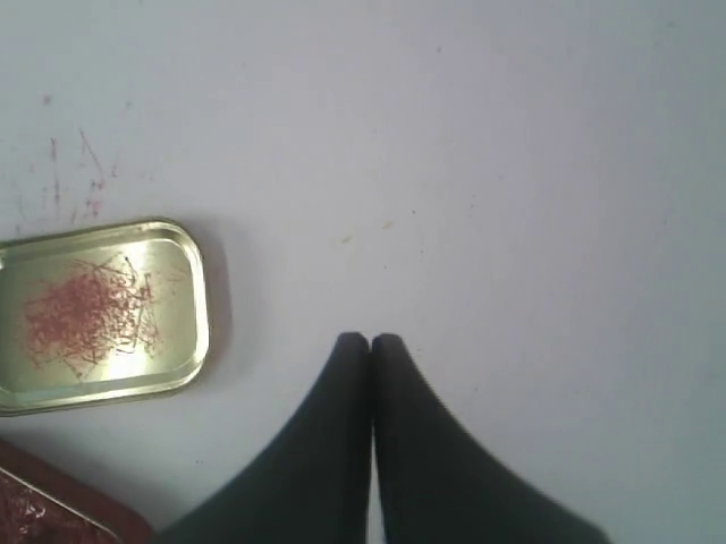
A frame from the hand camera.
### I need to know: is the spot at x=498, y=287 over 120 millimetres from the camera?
yes

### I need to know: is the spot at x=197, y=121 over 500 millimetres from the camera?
no

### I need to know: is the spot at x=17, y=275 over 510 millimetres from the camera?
no

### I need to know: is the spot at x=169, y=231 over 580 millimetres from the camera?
no

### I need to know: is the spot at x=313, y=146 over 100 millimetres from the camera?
yes

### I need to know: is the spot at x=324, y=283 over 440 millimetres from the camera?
no

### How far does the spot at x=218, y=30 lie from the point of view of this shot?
The spot at x=218, y=30 sits about 288 millimetres away.

